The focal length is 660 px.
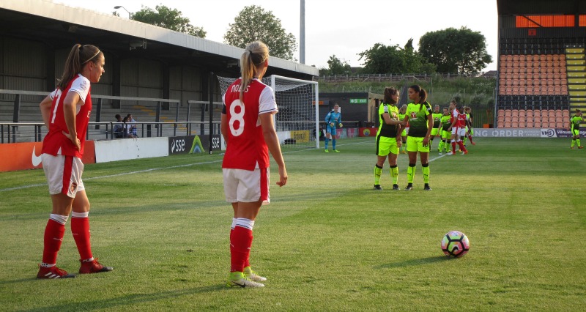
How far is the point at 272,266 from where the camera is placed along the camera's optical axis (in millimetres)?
6070

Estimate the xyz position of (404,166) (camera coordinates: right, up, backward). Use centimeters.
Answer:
(332, -32, -1967)

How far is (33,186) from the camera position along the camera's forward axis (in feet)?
44.0

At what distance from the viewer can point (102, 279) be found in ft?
18.2

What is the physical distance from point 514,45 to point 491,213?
5077cm

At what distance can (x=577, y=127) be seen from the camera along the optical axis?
31797mm

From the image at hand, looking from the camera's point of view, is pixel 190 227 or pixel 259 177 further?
pixel 190 227

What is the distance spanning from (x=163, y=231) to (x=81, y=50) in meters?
2.92

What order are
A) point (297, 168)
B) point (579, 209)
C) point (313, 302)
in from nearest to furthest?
point (313, 302), point (579, 209), point (297, 168)

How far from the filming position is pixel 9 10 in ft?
72.4

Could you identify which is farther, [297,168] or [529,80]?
[529,80]

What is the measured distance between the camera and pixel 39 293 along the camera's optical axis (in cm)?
509

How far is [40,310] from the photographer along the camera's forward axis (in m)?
4.62

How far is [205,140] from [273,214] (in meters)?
18.7

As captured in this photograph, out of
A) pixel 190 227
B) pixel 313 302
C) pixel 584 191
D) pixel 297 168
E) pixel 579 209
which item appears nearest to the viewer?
pixel 313 302

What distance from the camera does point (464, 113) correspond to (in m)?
28.5

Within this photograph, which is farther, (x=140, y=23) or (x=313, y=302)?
(x=140, y=23)

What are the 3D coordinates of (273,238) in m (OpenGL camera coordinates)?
(-0.22, -0.94, -7.56)

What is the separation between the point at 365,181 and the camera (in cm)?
1488

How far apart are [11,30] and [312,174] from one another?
17.1 metres

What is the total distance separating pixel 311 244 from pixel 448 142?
20976 millimetres

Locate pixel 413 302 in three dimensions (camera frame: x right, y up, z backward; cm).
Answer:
(88, -107, -484)

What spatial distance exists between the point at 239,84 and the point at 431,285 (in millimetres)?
2243
